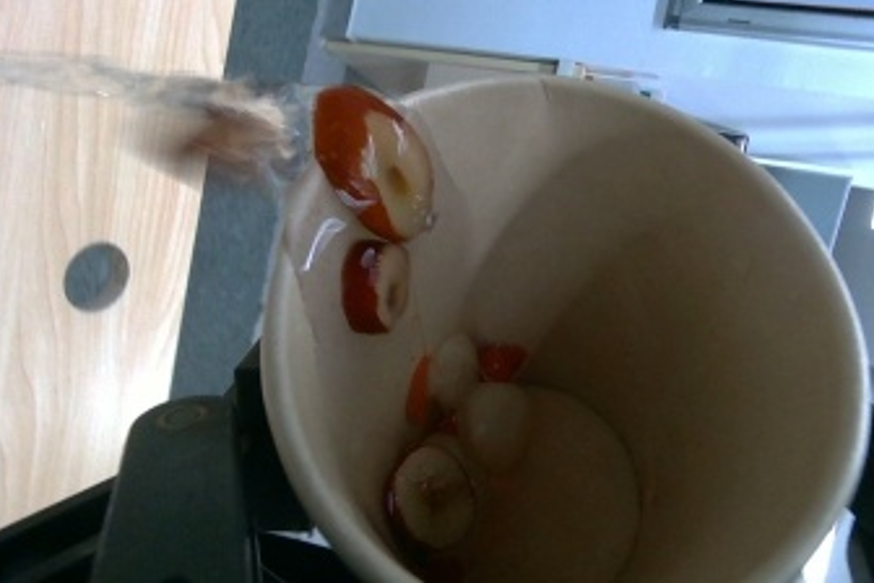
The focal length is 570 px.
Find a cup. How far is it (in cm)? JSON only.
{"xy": [654, 282], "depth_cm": 11.4}
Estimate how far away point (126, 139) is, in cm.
39.0
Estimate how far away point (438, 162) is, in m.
0.097
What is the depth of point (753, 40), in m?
1.319
